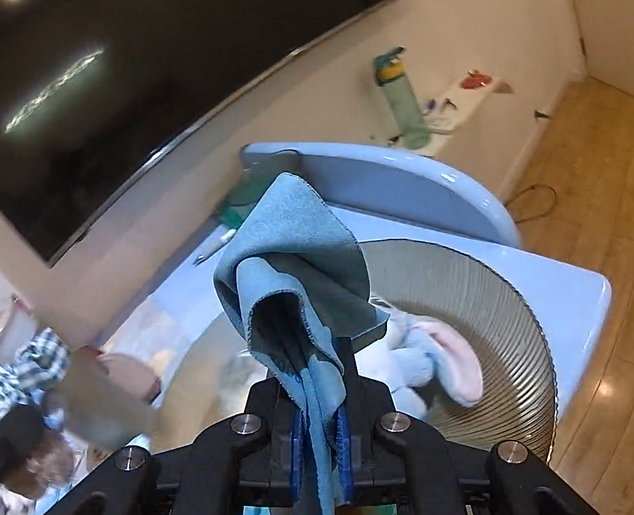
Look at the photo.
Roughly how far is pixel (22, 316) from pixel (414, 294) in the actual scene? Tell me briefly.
approx 311 millimetres
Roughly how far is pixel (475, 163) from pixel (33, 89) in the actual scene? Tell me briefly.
approx 1188 millimetres
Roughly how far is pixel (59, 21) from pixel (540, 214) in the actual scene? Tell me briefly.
approx 1463 millimetres
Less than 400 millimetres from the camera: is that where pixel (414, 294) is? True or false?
true
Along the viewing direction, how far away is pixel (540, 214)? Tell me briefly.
1217 millimetres or so.
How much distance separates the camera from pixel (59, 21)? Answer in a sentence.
It's 326 millimetres away.
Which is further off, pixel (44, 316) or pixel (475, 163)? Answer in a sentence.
Pixel (475, 163) is farther.
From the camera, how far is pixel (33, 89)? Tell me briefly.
About 335 millimetres.
